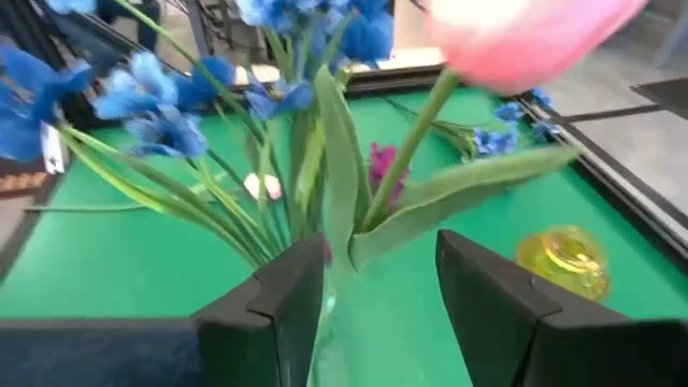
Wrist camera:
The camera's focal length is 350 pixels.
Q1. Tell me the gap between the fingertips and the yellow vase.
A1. 23.3 centimeters

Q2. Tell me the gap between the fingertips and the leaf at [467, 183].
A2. 4.4 centimeters

